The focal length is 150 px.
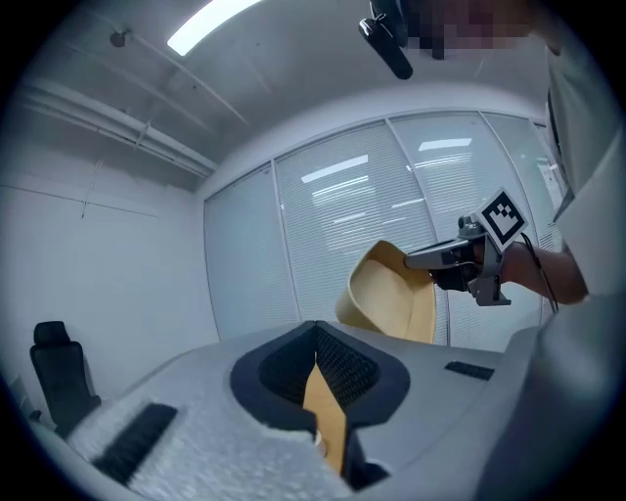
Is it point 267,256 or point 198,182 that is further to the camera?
point 198,182

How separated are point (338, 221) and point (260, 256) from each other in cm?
73.1

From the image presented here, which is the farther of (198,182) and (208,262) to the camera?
(198,182)

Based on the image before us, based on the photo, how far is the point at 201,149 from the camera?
165.2 cm

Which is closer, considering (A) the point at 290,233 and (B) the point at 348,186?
(B) the point at 348,186

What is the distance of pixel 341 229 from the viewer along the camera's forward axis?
104.5 centimetres

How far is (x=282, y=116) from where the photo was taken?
131.4cm

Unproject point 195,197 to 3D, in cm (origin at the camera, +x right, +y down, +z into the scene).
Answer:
(-164.9, -74.0, 166.6)

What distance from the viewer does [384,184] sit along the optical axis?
96.2 cm

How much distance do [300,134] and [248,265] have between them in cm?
135.7

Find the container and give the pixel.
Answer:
(391,295)

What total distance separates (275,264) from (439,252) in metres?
1.147

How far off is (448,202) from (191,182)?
2884 mm

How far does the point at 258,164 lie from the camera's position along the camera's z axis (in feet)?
4.315

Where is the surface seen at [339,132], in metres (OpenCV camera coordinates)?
(0.232, -1.040, 1.089)

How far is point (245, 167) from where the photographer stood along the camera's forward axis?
4.614 ft

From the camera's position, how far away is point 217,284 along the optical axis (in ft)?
4.695

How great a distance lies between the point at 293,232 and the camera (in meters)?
1.164
